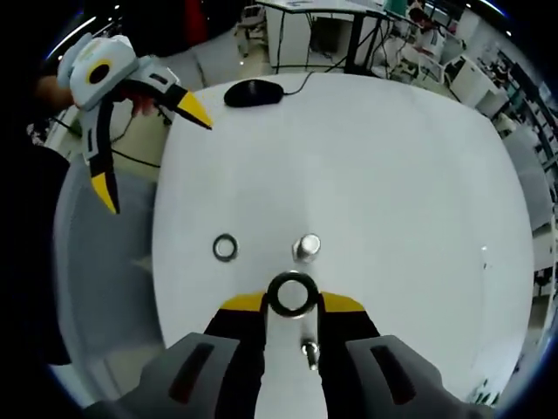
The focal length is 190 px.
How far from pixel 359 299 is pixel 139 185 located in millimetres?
362

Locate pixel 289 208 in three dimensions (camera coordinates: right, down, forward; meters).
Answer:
(0.006, -0.007, 0.235)

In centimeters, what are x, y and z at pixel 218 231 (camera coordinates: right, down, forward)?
(-8.7, 2.3, 22.9)

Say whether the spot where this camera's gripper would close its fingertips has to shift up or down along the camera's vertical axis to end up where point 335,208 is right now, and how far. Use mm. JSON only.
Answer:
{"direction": "up", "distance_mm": 69}

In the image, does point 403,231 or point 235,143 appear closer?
point 403,231

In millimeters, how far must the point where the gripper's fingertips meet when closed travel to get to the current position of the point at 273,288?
15

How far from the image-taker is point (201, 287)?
0.682ft

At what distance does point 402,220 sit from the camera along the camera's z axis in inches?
8.91

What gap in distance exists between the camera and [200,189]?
24.7 centimetres

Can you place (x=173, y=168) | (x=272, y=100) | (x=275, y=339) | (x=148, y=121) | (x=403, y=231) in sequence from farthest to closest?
(x=148, y=121), (x=272, y=100), (x=173, y=168), (x=403, y=231), (x=275, y=339)

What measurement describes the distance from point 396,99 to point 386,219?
29.4 cm

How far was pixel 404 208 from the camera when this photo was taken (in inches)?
9.10

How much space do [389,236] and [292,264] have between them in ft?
0.444

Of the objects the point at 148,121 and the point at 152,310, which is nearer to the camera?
the point at 152,310

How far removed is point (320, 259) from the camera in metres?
0.215

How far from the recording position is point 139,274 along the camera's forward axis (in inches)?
7.96

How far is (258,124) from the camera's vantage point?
27.8 cm

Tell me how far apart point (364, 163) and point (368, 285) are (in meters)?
0.173

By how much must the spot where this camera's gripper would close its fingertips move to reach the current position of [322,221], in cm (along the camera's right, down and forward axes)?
(4.2, -5.2, 10.4)

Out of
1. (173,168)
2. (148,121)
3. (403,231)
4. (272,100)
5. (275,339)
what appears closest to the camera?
(275,339)

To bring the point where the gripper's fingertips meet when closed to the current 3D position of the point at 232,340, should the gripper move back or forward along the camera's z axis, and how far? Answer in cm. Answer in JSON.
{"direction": "back", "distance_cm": 7.1}

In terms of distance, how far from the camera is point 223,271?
21.4 cm

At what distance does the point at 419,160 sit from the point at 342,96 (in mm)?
190

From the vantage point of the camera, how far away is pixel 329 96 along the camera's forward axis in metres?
0.297

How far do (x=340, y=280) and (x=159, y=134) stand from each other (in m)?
1.643

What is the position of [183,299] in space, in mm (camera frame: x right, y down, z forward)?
(-137, 116, 203)
